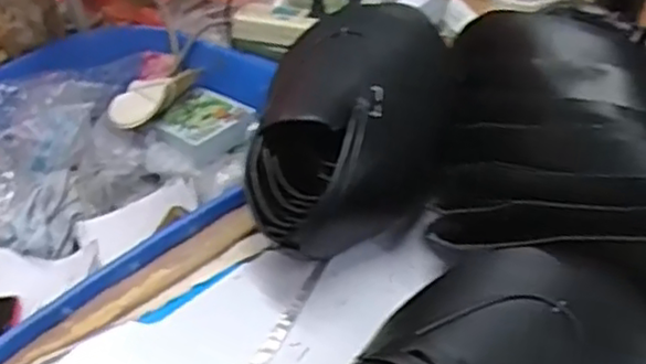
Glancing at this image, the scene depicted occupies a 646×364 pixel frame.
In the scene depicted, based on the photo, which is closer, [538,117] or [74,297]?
[538,117]

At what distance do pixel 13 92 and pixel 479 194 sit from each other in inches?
25.74

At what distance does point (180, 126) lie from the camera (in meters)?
0.904

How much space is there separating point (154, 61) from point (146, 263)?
1.492ft

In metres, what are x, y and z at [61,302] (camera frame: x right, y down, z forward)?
(-0.205, 0.095, 0.585)

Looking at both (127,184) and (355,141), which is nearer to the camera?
(355,141)

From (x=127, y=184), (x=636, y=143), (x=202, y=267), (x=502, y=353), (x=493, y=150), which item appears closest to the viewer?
(x=502, y=353)

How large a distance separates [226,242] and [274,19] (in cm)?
40.1

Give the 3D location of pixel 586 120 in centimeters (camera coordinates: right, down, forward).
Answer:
(18.5, -4.3, 51.9)

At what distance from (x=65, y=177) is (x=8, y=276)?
5.92 inches

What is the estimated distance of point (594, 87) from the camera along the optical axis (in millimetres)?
530

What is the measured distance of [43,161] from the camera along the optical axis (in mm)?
934

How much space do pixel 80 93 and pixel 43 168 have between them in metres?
0.109

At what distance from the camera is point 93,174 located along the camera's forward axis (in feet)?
2.943

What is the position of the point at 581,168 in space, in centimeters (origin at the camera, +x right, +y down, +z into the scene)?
(17.7, -0.9, 50.8)

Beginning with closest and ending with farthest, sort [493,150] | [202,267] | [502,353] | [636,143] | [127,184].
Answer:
[502,353] → [636,143] → [493,150] → [202,267] → [127,184]

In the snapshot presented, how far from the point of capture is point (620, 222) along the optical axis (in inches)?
18.79

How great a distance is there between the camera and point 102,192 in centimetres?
86.7

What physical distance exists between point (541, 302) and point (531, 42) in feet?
0.802

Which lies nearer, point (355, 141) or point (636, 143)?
point (636, 143)

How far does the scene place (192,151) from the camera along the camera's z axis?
880 millimetres

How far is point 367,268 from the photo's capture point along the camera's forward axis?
1.984 feet

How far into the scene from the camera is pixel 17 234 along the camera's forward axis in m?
0.842
